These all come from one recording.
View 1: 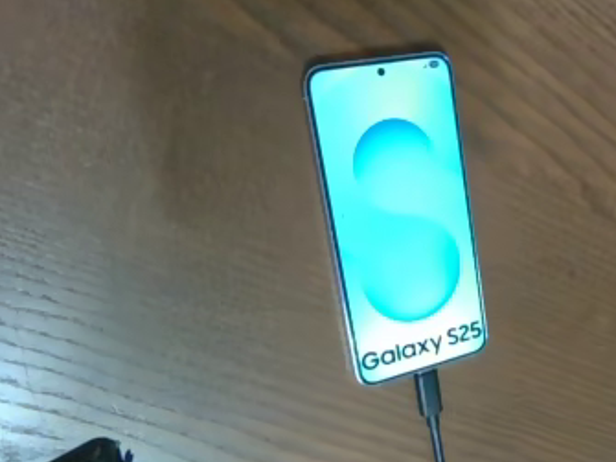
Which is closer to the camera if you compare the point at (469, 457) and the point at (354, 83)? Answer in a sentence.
Between the point at (469, 457) and the point at (354, 83), the one more in the foreground is the point at (354, 83).
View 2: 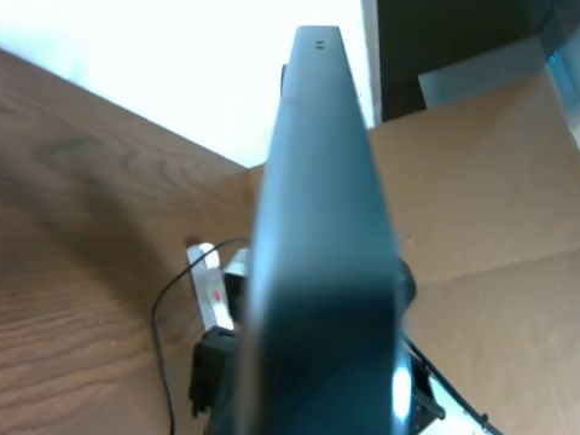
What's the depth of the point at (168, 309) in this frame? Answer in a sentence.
The estimated depth of the point at (168, 309) from the camera is 54.9 cm.
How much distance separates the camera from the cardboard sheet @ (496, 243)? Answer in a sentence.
Looking through the camera, the cardboard sheet @ (496, 243) is about 86.8 cm away.
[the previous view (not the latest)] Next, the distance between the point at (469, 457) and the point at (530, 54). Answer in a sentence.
The distance of the point at (469, 457) from the point at (530, 54) is about 21.1 cm.
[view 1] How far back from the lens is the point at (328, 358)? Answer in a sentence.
From the lens, the point at (328, 358) is about 27.7 cm away.
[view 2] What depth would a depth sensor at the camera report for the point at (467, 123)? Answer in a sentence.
From the look of it, the point at (467, 123) is 89.3 cm from the camera.
